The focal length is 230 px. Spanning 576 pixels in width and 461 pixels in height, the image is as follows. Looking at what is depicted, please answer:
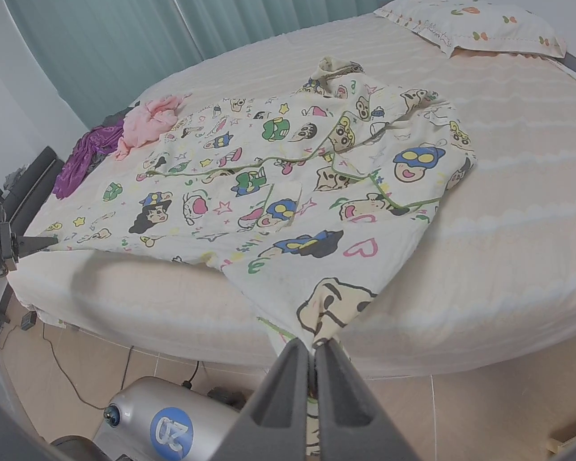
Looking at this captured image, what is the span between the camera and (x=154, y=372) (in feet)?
2.06

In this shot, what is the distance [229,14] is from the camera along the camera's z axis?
3.800 ft

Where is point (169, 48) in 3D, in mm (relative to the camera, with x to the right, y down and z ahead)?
(-924, -1349, 1341)

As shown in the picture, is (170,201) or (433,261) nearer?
(433,261)

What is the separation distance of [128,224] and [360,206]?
0.30 metres

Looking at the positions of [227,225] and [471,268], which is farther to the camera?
[227,225]

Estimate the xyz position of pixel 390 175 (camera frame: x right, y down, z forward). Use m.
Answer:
(0.095, -0.051, 0.198)

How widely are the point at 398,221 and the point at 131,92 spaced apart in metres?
2.49

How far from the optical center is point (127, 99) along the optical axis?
68.67 inches

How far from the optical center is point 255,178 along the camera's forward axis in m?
0.29

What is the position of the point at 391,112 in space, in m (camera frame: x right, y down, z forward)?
(0.142, -0.163, 0.277)

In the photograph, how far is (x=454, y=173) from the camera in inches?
7.46

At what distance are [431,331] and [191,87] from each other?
1.04 meters

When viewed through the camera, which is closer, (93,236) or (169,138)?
(93,236)

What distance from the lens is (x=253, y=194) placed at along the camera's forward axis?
0.28 meters

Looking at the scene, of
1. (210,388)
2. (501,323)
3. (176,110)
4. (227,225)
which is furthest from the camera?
(176,110)

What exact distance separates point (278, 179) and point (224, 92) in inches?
19.30

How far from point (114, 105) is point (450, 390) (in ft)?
9.69

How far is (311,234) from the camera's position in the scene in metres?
0.19

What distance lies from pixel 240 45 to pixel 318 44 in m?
1.04

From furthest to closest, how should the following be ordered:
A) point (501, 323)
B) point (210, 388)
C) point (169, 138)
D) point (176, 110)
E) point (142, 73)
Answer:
point (142, 73) > point (176, 110) > point (210, 388) > point (169, 138) > point (501, 323)

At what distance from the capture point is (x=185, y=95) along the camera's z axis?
0.73 m

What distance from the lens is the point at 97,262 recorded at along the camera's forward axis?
324 millimetres
